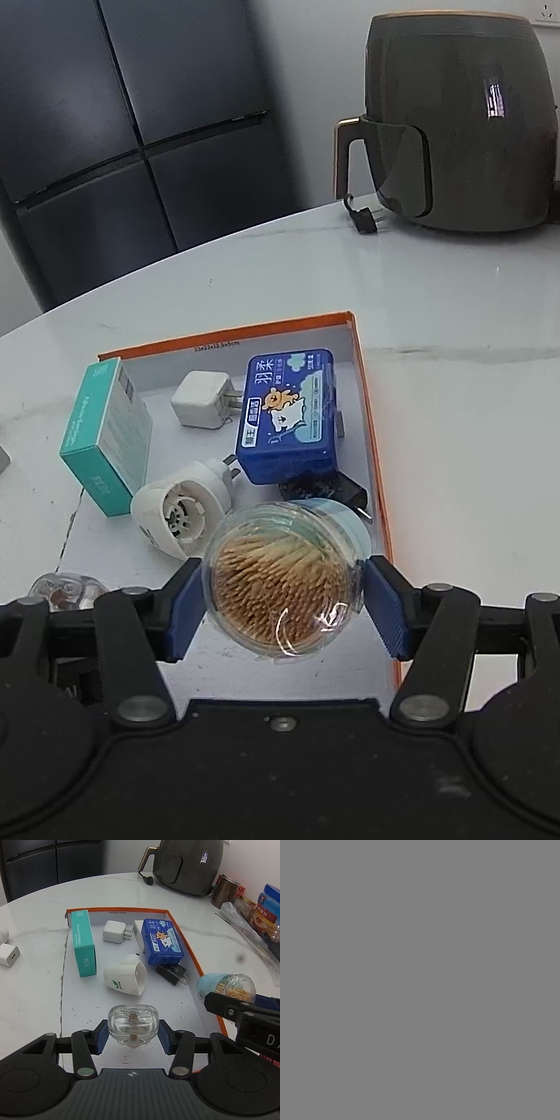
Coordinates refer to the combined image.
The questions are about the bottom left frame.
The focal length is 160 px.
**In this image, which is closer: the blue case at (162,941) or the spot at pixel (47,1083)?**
The closer one is the spot at pixel (47,1083).

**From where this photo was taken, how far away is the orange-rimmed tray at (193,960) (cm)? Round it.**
It's roughly 27 cm from the lens.

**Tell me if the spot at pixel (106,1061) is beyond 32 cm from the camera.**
no

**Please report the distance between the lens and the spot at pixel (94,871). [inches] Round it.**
About 46 in.

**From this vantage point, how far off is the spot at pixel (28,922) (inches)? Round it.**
It's 13 in away.

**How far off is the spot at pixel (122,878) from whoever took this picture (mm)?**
Roughly 550 mm.

